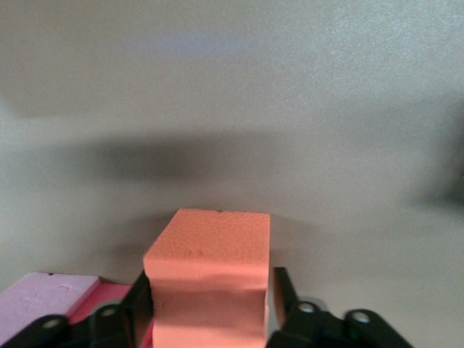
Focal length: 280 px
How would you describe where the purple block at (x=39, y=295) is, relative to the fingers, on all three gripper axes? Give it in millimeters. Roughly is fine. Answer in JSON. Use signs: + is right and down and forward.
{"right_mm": -122, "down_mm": 25, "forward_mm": 25}

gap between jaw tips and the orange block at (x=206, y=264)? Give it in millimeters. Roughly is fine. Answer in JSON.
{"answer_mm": 43}

